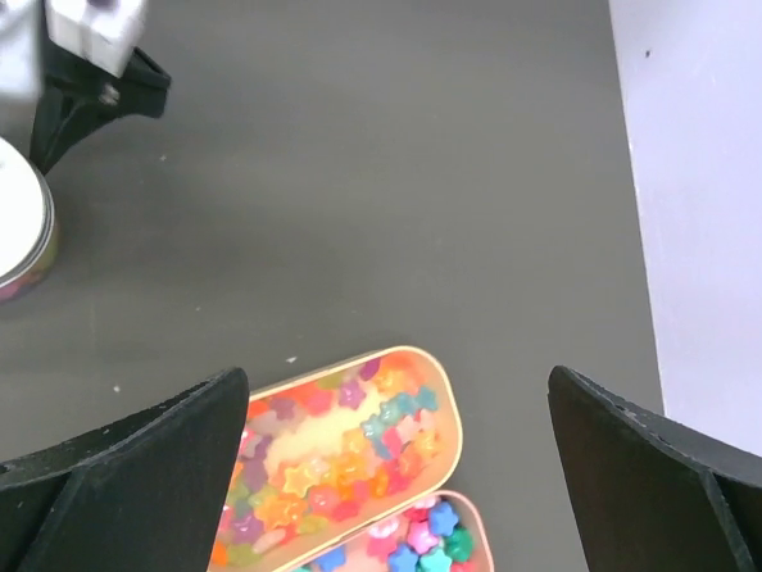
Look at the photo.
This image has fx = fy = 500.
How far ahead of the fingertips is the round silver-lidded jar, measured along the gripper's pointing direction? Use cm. approximately 10.5 cm
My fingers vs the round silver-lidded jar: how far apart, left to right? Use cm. left 17.2 cm
